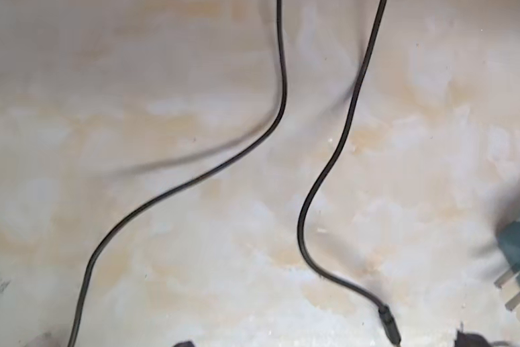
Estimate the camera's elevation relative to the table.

It's 21.2 centimetres up.

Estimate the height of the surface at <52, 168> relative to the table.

It's 0.0 centimetres up.

